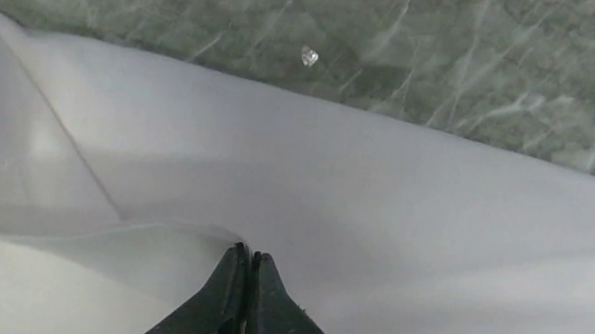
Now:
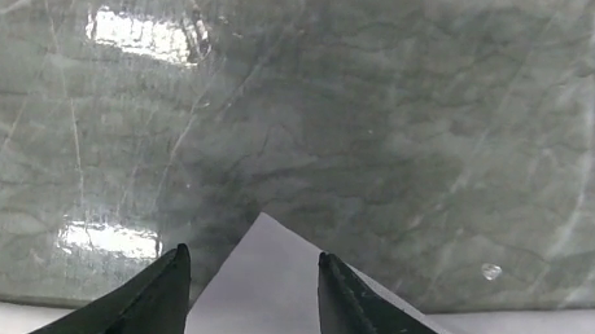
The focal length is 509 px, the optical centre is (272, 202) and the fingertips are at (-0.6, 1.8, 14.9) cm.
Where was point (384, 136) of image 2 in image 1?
out of view
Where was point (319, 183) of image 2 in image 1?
out of view
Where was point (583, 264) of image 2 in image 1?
[391, 79]
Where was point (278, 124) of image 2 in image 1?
out of view
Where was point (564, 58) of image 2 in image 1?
out of view
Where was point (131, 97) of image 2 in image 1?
out of view
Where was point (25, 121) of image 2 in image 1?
out of view
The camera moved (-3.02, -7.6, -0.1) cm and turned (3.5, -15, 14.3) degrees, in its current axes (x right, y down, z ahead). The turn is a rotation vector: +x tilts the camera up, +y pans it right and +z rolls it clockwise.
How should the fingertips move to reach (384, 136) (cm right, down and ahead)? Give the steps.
Same point in image 1: out of view, so can't triangulate
Estimated depth ≈ 16.9 cm
Right of the camera = (x - centre x) × depth / focal length = (384 - 272) × 16.9 / 509 = 3.7 cm
Down from the camera = (y - centre y) × depth / focal length = (136 - 202) × 16.9 / 509 = -2.2 cm
Offset = (right, down, depth) - fingertips = (3.7, -2.2, 16.9) - (-0.6, 1.8, 14.9) = (4.3, -4.0, 2.0) cm
If I closed now, would that point be between the fingertips? no
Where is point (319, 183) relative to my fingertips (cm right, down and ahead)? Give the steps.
Same point in image 1: out of view, so can't triangulate
Estimated depth ≈ 17.2 cm
Right of the camera = (x - centre x) × depth / focal length = (319 - 272) × 17.2 / 509 = 1.6 cm
Down from the camera = (y - centre y) × depth / focal length = (183 - 202) × 17.2 / 509 = -0.6 cm
Offset = (right, down, depth) - fingertips = (1.6, -0.6, 17.2) - (-0.6, 1.8, 14.9) = (2.2, -2.4, 2.3) cm
If I closed now, would that point be between the fingertips? no
